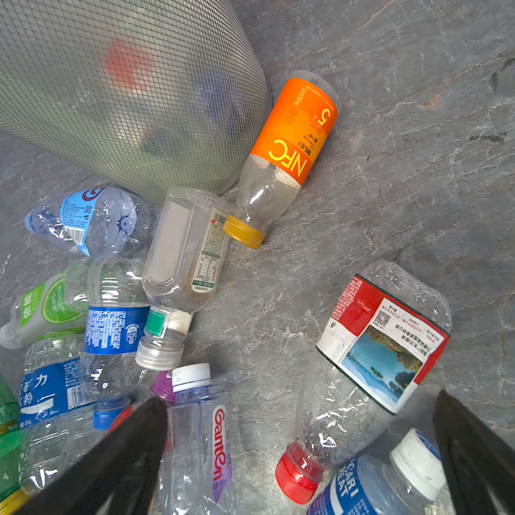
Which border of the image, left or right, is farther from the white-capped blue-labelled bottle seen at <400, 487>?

left

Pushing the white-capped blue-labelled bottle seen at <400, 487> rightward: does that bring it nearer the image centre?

no

